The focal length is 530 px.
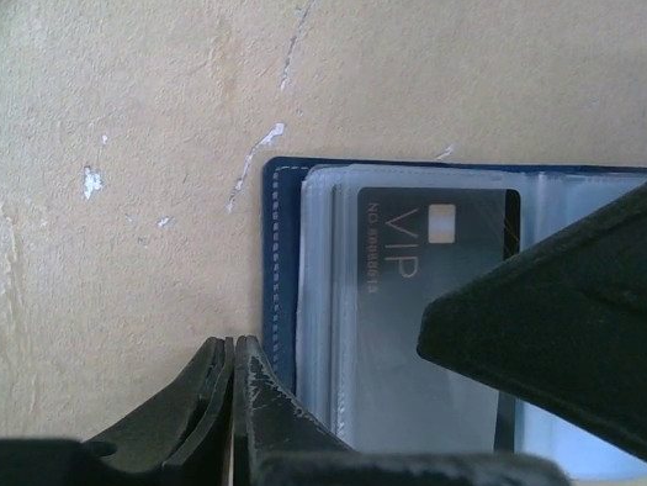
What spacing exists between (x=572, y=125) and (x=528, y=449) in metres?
0.106

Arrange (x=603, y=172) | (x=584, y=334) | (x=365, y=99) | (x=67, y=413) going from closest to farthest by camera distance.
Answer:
1. (x=584, y=334)
2. (x=67, y=413)
3. (x=365, y=99)
4. (x=603, y=172)

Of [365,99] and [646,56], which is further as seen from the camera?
[646,56]

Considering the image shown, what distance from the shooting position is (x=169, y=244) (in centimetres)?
15.0

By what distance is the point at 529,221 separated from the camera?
16.7cm

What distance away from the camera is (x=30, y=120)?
13.8 centimetres

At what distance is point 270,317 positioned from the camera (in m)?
0.157

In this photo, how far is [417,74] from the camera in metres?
0.170

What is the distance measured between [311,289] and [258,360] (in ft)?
0.136

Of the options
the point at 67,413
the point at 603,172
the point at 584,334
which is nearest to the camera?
the point at 584,334

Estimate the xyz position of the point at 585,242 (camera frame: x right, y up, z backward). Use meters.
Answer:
(0.045, 0.000, -0.096)

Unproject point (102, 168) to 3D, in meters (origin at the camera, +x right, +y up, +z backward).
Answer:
(-0.062, 0.021, -0.144)

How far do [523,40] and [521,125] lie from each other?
27 millimetres

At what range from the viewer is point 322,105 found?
161 mm

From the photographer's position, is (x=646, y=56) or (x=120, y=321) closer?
(x=120, y=321)

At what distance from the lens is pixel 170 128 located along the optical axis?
0.488 ft

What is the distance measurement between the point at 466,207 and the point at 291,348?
6.6 centimetres

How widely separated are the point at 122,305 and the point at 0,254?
0.118 ft

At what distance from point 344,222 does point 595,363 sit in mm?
76

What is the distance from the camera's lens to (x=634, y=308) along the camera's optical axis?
0.303ft

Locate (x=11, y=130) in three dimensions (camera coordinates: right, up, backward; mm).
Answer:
(-86, 31, -137)

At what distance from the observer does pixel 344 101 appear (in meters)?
0.163
